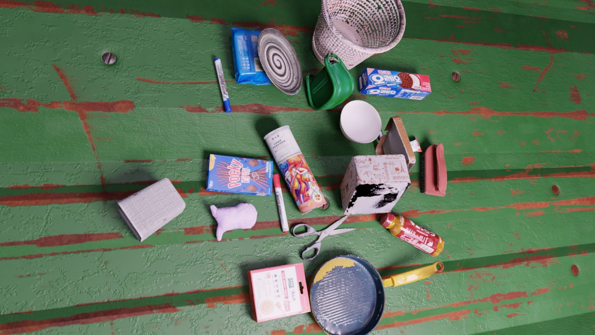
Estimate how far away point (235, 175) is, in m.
1.012
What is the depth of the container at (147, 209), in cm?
91.6
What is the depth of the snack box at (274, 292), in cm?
97.8
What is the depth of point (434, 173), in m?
1.152
